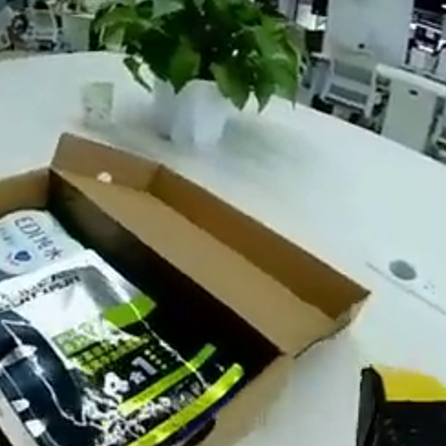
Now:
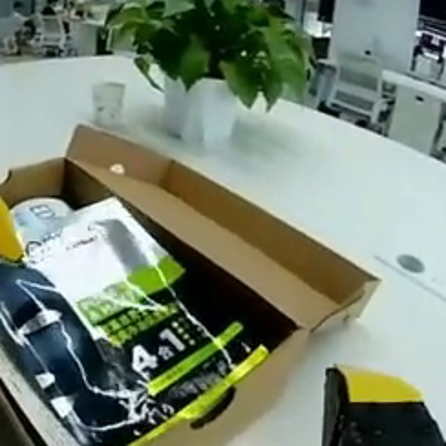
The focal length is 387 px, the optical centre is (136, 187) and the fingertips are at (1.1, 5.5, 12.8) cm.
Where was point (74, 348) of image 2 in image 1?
[48, 378]
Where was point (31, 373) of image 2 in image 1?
[8, 399]
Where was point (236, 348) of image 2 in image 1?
[210, 368]
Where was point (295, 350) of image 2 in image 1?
[279, 374]
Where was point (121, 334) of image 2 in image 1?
[94, 363]
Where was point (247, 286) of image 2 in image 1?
[229, 307]
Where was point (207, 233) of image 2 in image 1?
[195, 245]
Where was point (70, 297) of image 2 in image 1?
[45, 332]
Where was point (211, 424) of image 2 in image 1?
out of view
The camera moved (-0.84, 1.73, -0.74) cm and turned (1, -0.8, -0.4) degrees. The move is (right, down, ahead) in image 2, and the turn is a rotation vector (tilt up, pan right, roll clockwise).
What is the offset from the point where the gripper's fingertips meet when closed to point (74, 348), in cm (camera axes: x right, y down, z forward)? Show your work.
Match in image 1: (48, 378)
Lens distortion: too large to triangulate
Depth by eye ≈ 19.5 cm
Right of the camera ≈ -3.4 cm
Down from the camera ≈ 8.7 cm
Offset = (right, down, depth) - fingertips = (-3.4, 8.7, 19.5) - (1.1, 5.5, 12.8) = (-4.5, 3.2, 6.7) cm
Would closing now pinch that exact spot? no
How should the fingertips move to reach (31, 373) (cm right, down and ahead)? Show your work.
Match in image 1: (8, 399)
Lens distortion: too large to triangulate
Depth by eye ≈ 18.6 cm
Right of the camera ≈ -5.6 cm
Down from the camera ≈ 10.1 cm
Offset = (right, down, depth) - fingertips = (-5.6, 10.1, 18.6) - (1.1, 5.5, 12.8) = (-6.7, 4.6, 5.8) cm
Would closing now pinch that exact spot? no
